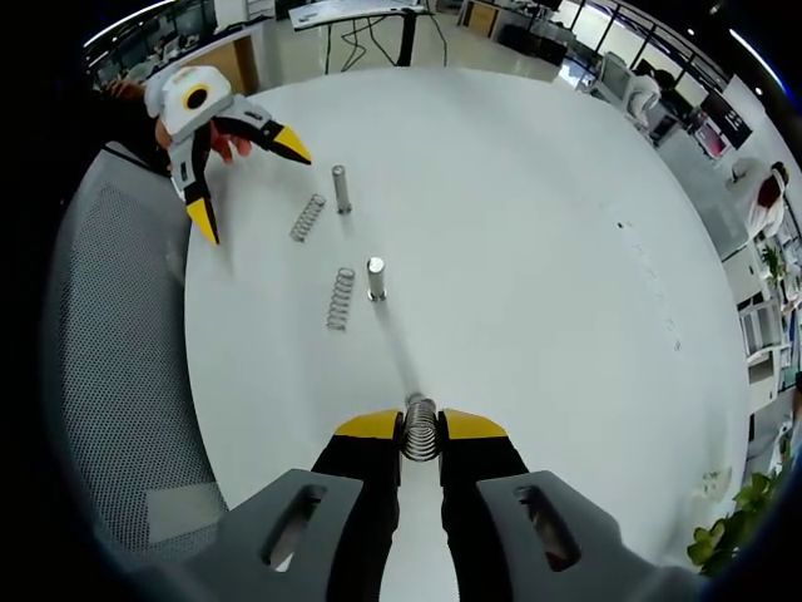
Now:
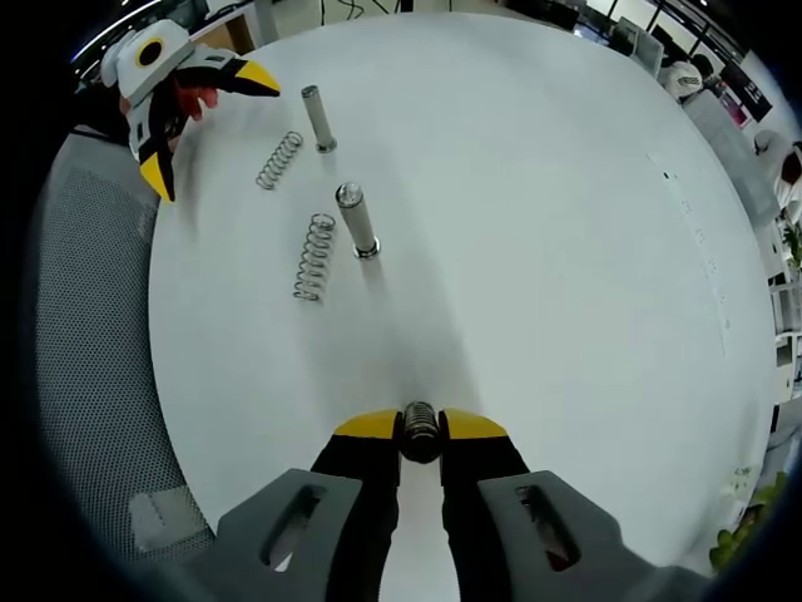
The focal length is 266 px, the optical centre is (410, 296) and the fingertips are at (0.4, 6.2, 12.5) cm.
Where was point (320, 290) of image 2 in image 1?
[345, 322]
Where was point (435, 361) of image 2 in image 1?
[435, 380]
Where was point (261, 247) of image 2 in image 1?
[296, 288]
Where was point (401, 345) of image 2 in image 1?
[407, 367]
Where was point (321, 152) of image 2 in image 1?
[340, 214]
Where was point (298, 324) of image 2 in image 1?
[328, 346]
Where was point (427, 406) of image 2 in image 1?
[431, 405]
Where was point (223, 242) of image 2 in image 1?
[261, 280]
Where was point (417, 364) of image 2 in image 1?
[421, 382]
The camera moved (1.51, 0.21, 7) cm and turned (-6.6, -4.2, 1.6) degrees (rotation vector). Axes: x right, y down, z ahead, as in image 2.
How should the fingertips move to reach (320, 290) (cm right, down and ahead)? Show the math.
In image 1: (345, 322)
Lens distortion: small
Without the rotation = (345, 322) rotated by (6.6, 4.2, -1.6) degrees = (366, 293)
Disparity in x = 366 − 320 = 46 px
Pixels from centre = 366 − 410 = -44 px
Depth = (focal length × move right − pixels from centre × move ahead) / disparity = (266 × 1.51 − (-44) × 7) / 46 = (401.66 − (-308)) / 46 = 709.66 / 46 = 15.4 cm
Right of the camera ≈ -5.5 cm
Down from the camera ≈ -0.4 cm
From the fingertips = (right, down, depth) − fingertips = (-5.5, -0.4, 15.4) − (0.4, 6.2, 12.5) = (-5.9, -6.6, 2.9) cm
Between the fingers? no
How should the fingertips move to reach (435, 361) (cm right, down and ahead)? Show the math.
In image 1: (435, 380)
Lens distortion: too large to triangulate
Depth by eye ≈ 14.2 cm
Right of the camera = (x − centre x) × depth / focal length = (435 − 410) × 14.2 / 266 = 1.3 cm
Down from the camera = (y − centre y) × depth / focal length = (361 − 296) × 14.2 / 266 = 3.5 cm
From the fingertips = (right, down, depth) − fingertips = (1.3, 3.5, 14.2) − (0.4, 6.2, 12.5) = (0.9, -2.7, 1.7) cm
Between the fingers? no
